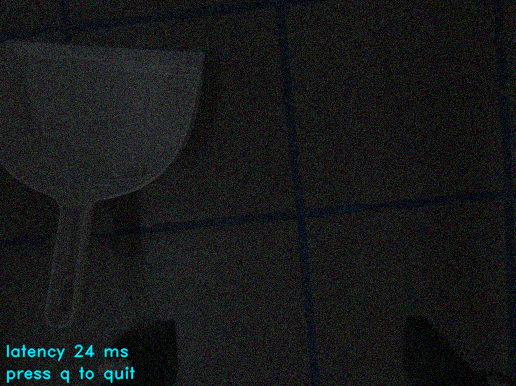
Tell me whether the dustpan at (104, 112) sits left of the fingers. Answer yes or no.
Yes

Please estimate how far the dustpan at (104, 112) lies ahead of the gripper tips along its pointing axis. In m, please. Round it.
Approximately 0.28m

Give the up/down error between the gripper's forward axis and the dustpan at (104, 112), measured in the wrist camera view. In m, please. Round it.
0.12m up

